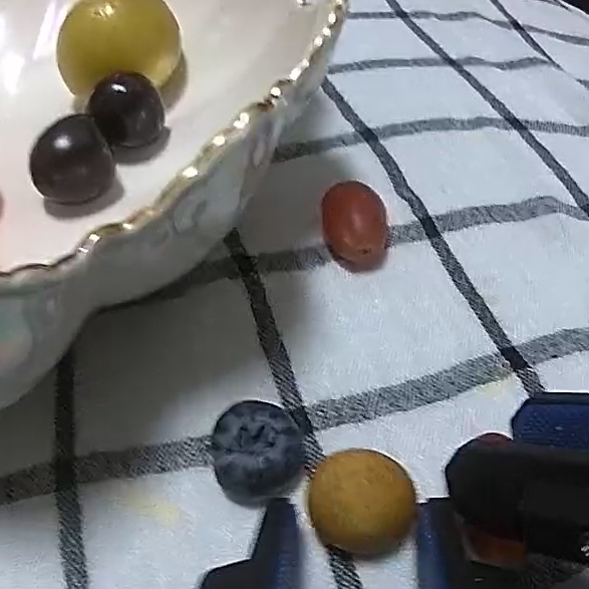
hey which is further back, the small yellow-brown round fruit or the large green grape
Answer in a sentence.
That's the large green grape.

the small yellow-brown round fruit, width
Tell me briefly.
0.023 m

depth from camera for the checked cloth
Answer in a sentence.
That's 0.186 m.

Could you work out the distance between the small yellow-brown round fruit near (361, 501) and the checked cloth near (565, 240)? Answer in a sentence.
They're about 0.115 m apart.

